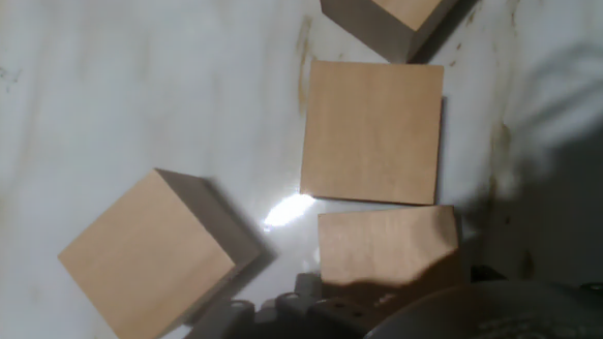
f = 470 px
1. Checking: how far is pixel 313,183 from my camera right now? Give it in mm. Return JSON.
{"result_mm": 201}
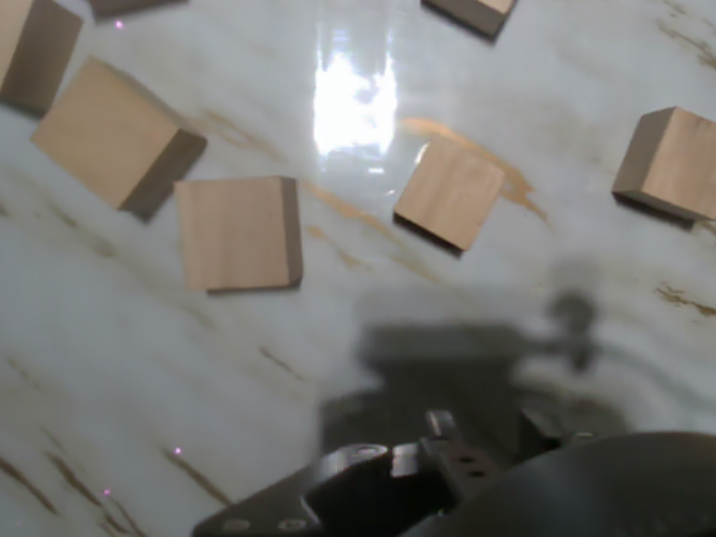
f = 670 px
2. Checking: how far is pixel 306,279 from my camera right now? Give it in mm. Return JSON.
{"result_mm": 432}
